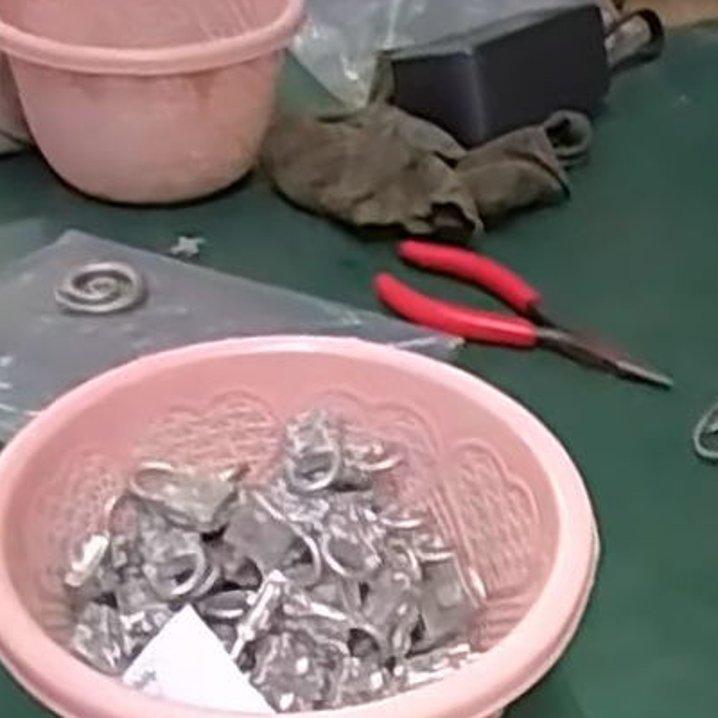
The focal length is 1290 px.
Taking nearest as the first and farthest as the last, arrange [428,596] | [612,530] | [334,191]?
[428,596] < [612,530] < [334,191]

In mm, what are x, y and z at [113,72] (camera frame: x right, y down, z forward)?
(-103, -119, 553)

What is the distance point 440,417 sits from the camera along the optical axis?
36.8 centimetres

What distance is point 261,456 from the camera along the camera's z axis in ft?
1.274

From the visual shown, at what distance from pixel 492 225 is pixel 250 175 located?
0.403 ft

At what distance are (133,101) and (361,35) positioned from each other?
23.2cm

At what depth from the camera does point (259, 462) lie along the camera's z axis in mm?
388

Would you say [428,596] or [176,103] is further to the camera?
[176,103]

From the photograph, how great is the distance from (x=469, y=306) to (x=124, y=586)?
9.40 inches

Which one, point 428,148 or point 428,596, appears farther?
point 428,148

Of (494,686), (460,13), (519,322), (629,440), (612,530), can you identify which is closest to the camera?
(494,686)

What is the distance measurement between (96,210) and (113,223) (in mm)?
14

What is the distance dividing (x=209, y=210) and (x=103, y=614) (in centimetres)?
30.8

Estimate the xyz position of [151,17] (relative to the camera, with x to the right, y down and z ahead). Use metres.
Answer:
(-0.104, -0.172, 0.667)

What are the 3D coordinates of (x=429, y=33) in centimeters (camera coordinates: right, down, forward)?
(4.1, -18.9, 76.7)

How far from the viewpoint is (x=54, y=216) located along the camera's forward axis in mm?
607

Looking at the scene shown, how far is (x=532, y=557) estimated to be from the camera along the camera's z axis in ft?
1.136

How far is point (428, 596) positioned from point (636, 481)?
0.131 m

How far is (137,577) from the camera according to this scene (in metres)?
0.356

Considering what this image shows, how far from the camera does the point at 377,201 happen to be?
23.30 inches

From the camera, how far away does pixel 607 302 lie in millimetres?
564

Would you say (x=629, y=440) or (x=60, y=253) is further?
(x=60, y=253)

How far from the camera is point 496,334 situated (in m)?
0.531
